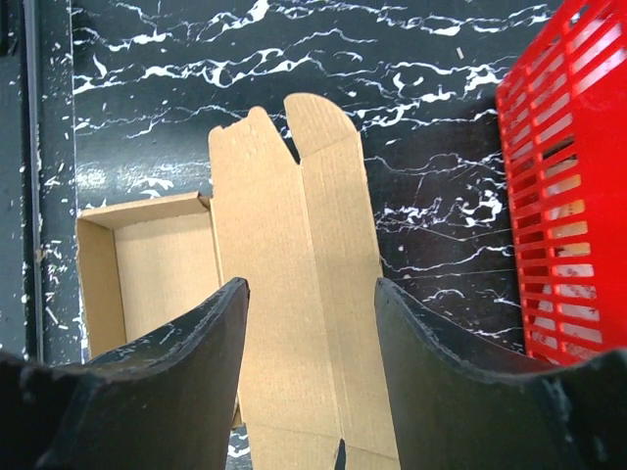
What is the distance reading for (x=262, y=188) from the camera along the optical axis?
26.5 cm

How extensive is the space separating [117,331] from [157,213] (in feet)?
0.340

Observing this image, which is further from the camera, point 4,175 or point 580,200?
point 4,175

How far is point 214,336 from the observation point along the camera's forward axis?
0.097 metres

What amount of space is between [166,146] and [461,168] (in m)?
0.280

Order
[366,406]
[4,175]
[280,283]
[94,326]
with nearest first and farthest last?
[366,406]
[280,283]
[94,326]
[4,175]

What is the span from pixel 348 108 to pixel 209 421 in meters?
0.328

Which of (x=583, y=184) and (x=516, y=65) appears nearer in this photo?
(x=583, y=184)

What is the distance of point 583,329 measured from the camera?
27.0 centimetres

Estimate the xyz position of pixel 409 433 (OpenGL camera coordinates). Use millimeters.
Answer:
(24, -50, -99)

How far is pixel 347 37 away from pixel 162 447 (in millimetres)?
390

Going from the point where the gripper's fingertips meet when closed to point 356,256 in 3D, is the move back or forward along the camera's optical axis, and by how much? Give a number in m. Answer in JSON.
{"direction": "forward", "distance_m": 0.069}

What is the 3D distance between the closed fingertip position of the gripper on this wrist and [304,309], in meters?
0.100

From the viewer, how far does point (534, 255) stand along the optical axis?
1.072 feet

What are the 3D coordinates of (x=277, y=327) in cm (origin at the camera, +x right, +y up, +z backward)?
(-2.7, -6.0, -25.9)

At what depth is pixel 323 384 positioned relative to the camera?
0.238 m

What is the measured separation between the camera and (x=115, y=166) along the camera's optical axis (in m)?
0.344

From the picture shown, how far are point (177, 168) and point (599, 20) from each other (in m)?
0.331

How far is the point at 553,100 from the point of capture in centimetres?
28.3

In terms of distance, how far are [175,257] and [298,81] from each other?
200 millimetres

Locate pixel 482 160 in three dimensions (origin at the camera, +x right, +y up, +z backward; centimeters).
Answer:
(16.2, 7.8, -37.4)

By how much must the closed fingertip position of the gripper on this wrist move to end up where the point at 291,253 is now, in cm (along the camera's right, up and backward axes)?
(-1.5, 1.0, -10.2)

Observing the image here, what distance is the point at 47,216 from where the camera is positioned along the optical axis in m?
0.345

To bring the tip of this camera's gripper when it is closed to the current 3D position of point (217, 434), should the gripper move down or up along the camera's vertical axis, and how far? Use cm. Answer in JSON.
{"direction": "down", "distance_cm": 3.3}

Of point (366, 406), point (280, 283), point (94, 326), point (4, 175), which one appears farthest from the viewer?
point (4, 175)

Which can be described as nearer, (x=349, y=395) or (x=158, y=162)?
(x=349, y=395)

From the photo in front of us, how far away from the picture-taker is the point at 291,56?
367mm
